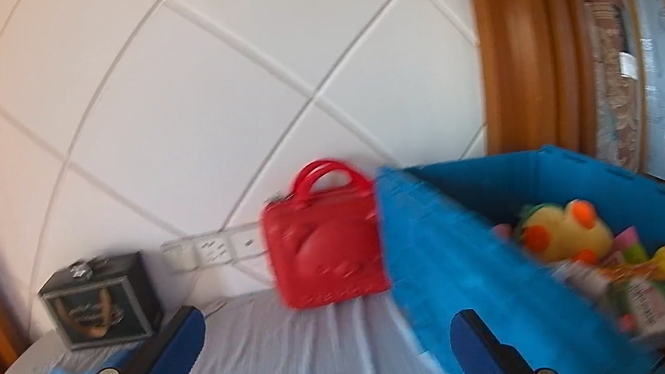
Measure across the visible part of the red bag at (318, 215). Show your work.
Actual span ≈ 29.5 cm
Endpoints: (310, 162), (332, 303)
Span in the image = √((332 − 310)² + (303 − 162)²) = 143 px
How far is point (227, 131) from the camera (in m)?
0.635
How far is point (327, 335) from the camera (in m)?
0.591
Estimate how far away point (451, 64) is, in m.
0.706
